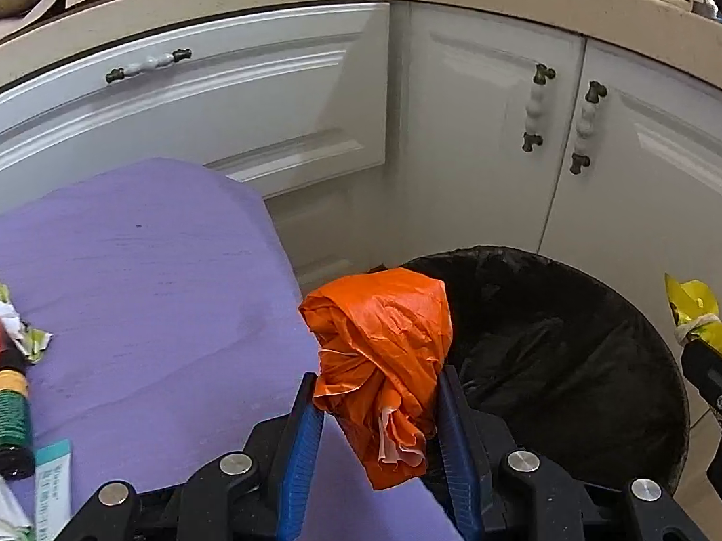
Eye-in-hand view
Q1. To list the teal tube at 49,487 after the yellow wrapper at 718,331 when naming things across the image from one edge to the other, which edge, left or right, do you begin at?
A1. right

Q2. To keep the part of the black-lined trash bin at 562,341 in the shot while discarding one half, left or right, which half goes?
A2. left

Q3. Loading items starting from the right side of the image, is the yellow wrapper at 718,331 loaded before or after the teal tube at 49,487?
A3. before

